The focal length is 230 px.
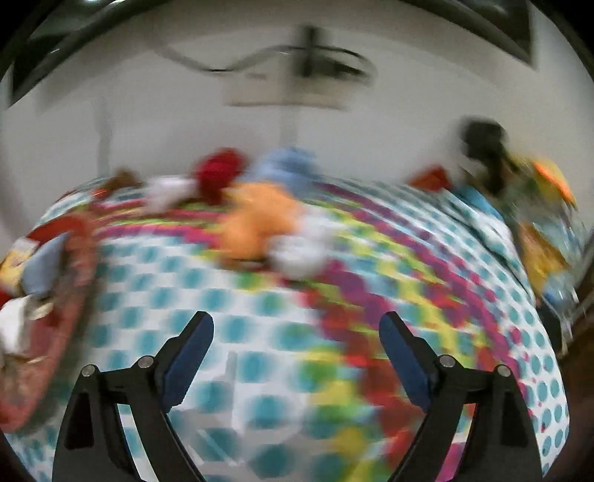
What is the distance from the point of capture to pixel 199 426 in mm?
105

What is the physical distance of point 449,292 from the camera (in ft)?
0.631

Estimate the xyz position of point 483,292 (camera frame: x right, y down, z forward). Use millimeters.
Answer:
(211, 46, 191)

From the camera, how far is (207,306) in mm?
176

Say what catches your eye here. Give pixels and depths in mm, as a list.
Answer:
- blue cloth (286, 163): 197 mm
- white cloth (297, 252): 173 mm
- orange cloth (259, 219): 171 mm
- red cloth (219, 172): 255 mm
- tablecloth (241, 333): 160 mm

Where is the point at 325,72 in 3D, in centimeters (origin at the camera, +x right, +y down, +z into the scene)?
(3.9, -24.1, 23.5)

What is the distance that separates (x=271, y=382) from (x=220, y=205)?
224mm

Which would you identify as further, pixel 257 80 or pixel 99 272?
pixel 257 80

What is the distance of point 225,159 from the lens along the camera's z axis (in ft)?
0.904

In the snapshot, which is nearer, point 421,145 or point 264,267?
point 264,267

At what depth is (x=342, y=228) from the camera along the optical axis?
0.258m

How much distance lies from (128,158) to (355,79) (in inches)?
15.98

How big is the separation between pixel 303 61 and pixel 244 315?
0.903ft

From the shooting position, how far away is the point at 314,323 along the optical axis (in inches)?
6.68

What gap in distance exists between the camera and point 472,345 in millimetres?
147

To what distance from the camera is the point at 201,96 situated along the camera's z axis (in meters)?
0.260

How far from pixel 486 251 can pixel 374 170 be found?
8.73 inches

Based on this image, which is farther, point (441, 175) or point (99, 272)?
point (441, 175)
